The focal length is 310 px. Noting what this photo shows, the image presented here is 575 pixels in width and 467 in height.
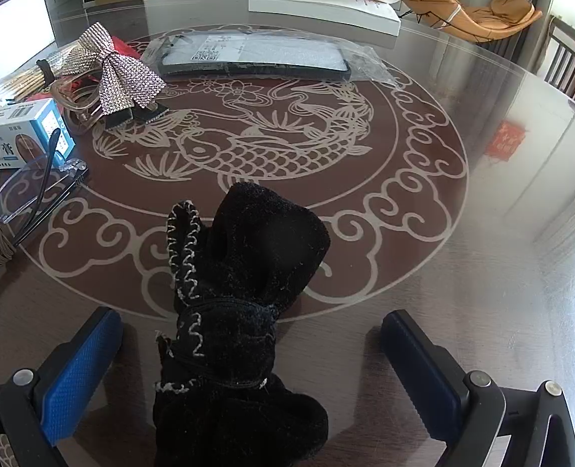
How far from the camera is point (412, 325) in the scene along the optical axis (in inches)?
3.93

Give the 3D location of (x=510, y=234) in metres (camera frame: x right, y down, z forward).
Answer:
(0.143, 0.002, 0.160)

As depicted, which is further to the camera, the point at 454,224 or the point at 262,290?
the point at 454,224

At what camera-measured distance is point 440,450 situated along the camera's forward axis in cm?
9.2

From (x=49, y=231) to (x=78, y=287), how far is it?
1.69 inches

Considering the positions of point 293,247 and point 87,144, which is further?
point 87,144

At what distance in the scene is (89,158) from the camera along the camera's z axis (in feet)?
0.522

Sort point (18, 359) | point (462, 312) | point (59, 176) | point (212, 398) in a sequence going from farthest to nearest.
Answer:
point (59, 176), point (462, 312), point (18, 359), point (212, 398)

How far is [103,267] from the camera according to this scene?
0.399 feet

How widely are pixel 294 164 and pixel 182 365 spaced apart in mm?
124

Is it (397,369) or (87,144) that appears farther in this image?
(87,144)

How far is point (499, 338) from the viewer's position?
122 millimetres

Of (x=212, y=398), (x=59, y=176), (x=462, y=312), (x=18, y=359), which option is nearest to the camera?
(x=212, y=398)

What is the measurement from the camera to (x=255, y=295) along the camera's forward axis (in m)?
0.090

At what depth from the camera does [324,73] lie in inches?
8.88

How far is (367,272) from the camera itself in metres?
0.136

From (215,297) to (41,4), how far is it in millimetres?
493

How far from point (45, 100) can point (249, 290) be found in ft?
0.540

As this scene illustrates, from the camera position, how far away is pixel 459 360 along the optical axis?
4.52 inches

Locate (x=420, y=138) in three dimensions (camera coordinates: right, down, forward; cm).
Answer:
(9.6, -6.6, 19.9)

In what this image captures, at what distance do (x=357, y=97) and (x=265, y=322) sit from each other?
0.198 metres

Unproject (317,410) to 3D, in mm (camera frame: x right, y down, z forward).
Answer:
(9, 47, 72)

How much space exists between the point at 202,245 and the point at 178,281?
0.014 m
